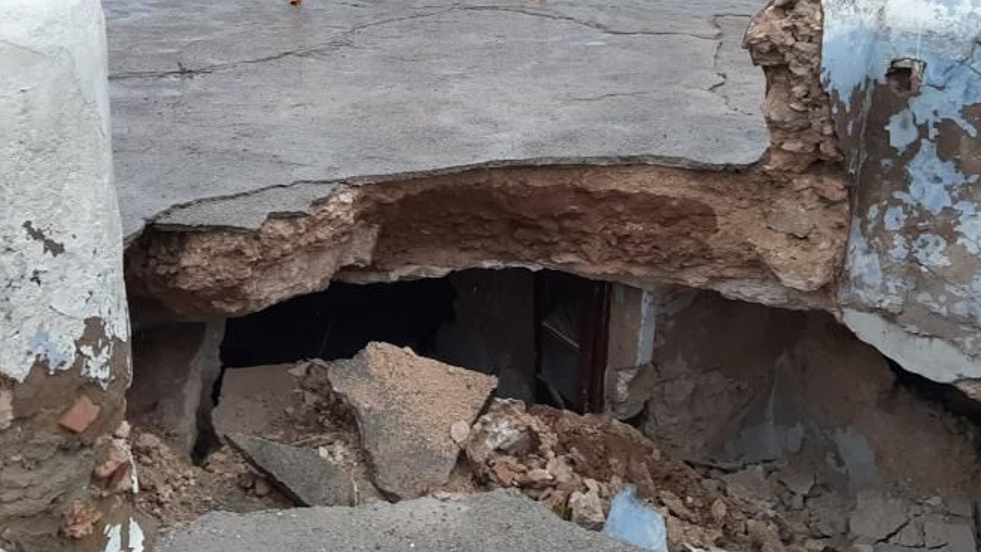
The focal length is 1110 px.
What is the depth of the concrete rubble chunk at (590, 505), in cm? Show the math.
Endpoints: (588, 479), (588, 529)
Physical span: about 23.3 cm
Span in the image = 529 - 479 = 50 px
Depth = focal length * physical span / span in the image = 1110 * 23.3 / 50 = 517.3 cm
